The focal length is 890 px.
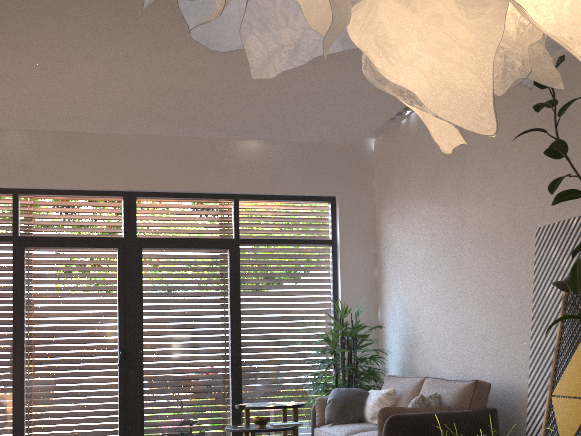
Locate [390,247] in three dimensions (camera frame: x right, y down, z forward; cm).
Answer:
(108, 32, 955)

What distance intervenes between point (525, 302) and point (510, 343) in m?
0.41

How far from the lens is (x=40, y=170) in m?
9.34

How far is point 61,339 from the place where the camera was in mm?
9290

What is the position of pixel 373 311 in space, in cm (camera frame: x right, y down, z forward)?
(93, 105, 989)

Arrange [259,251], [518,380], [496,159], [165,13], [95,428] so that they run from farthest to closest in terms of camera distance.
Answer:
[259,251]
[95,428]
[496,159]
[518,380]
[165,13]

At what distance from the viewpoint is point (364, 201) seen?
33.0 ft

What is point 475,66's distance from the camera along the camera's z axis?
45.8 inches

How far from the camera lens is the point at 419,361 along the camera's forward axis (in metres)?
8.63

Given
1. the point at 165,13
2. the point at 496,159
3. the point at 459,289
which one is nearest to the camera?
the point at 165,13

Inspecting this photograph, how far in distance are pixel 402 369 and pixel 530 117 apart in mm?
3507

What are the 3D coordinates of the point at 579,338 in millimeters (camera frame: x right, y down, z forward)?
(1838, 764, 5499)

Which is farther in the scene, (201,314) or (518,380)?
(201,314)

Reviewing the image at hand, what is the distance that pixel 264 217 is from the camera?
32.7 feet

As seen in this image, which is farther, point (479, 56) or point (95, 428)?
point (95, 428)

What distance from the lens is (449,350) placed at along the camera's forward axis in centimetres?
790

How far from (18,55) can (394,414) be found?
3880 millimetres

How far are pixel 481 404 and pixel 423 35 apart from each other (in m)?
5.77

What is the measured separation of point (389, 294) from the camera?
9.55 meters

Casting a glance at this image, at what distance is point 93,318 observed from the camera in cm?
939

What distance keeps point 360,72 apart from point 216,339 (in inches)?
145

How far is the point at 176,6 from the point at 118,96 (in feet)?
7.07

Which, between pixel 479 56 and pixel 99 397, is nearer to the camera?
pixel 479 56
